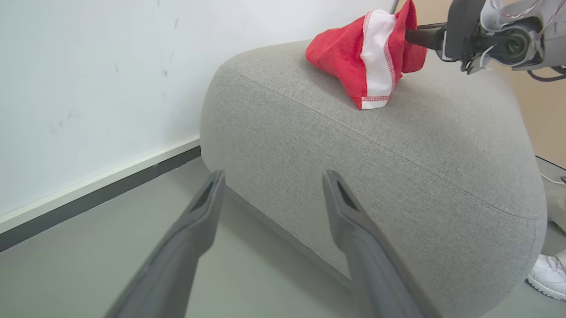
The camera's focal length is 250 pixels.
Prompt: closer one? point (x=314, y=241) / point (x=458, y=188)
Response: Point (x=458, y=188)

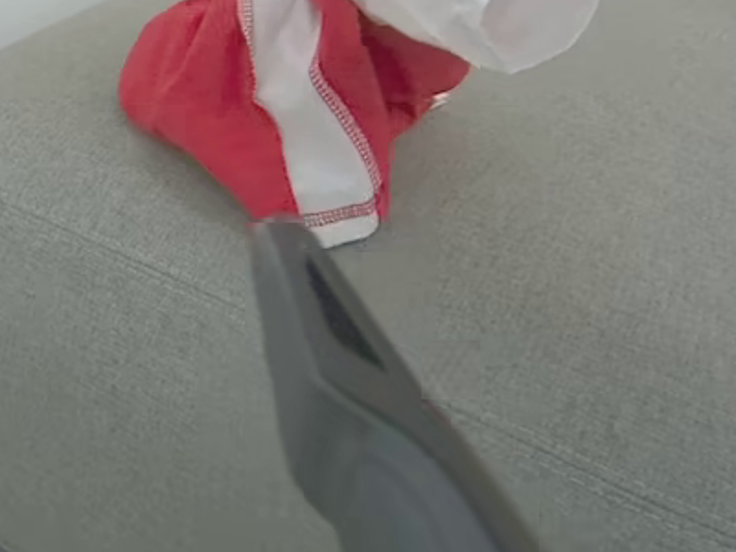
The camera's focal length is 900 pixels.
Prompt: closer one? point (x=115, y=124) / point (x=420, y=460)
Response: Point (x=420, y=460)

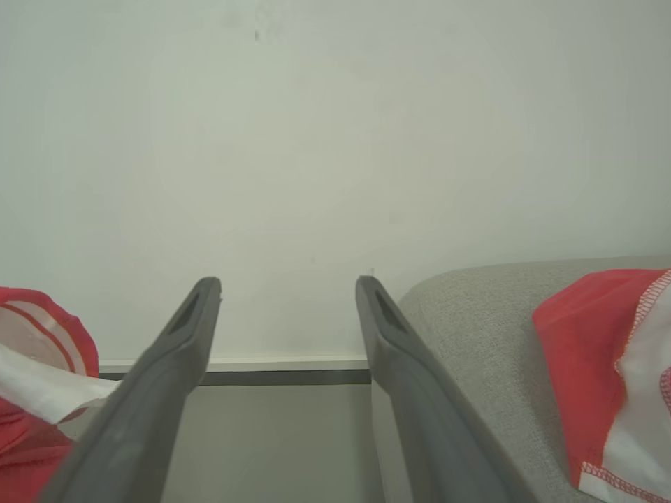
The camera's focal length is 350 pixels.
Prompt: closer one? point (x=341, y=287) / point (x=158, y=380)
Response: Point (x=158, y=380)

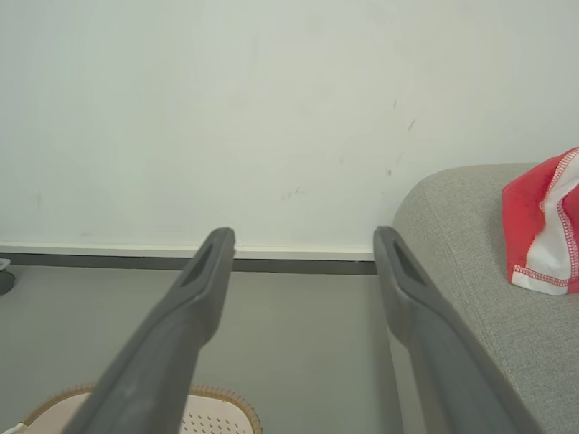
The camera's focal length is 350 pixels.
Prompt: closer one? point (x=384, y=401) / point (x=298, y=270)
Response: Point (x=384, y=401)

